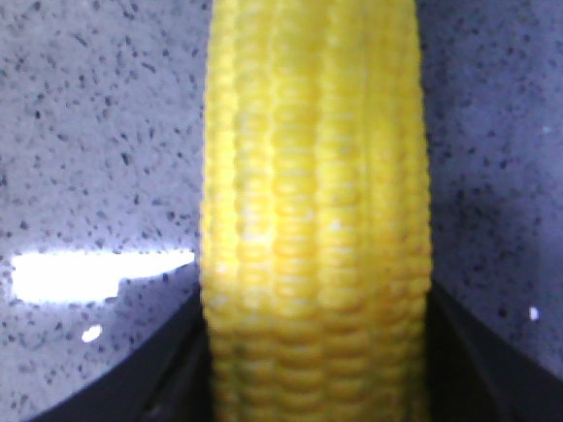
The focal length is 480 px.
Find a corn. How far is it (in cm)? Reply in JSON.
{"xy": [315, 259], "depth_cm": 8.1}
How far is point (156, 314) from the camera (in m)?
0.13
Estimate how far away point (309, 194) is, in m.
0.08
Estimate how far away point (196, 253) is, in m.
0.13
